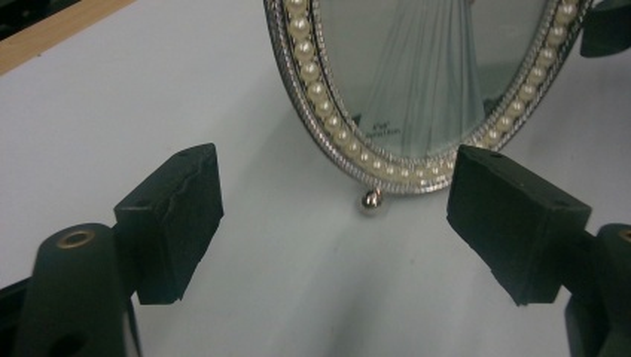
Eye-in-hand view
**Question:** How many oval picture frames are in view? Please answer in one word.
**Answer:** One

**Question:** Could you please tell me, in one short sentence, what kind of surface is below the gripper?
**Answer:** It is a plain, smooth white surface, like a tabletop.

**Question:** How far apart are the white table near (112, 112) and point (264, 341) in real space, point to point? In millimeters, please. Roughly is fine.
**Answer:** 186

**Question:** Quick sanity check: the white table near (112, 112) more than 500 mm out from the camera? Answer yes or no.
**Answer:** no

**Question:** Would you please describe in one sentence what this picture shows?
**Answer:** The dark jaws of a gripper are open in front of an oval, silver-toned picture frame trimmed with pearl-like beads, on a white surface.

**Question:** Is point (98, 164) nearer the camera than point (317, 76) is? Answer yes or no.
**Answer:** no

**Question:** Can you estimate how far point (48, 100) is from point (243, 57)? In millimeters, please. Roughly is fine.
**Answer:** 144

